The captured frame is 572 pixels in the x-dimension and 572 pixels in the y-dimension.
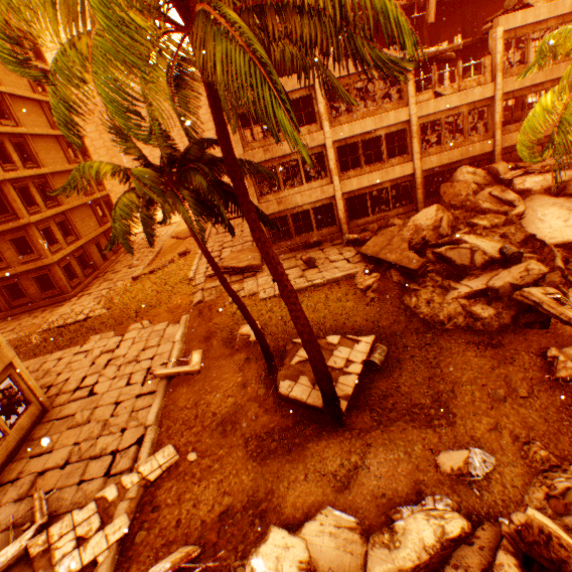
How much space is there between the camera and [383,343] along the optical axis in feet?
40.1

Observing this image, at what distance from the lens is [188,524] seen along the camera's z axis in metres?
7.88

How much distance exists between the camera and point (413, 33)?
517 centimetres

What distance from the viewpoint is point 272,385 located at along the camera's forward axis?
11020mm

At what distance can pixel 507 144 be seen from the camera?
64.0 feet

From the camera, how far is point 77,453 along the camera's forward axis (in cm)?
1077

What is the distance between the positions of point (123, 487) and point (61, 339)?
40.9ft

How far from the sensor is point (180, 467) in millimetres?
9376

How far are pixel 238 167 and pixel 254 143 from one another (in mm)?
11855

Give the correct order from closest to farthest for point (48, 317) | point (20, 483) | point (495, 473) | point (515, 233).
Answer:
point (495, 473), point (20, 483), point (515, 233), point (48, 317)

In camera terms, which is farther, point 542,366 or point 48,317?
point 48,317

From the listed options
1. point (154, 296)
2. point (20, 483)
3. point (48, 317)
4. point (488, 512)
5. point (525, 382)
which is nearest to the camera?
point (488, 512)

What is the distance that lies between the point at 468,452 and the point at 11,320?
1190 inches

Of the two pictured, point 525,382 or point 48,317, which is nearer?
point 525,382

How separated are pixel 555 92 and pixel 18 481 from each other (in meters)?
20.4

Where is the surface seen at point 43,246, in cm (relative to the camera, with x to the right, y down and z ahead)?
(-1802, -299, 2358)

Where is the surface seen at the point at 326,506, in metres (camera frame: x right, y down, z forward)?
(0.88, 4.77, 7.17)

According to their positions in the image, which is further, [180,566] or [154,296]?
[154,296]

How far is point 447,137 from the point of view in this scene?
2500cm

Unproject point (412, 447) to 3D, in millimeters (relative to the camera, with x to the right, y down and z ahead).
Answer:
(3031, 3873, 7925)

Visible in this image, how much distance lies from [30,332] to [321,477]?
21.4 metres

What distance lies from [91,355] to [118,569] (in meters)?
11.4

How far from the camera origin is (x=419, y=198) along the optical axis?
2011 cm
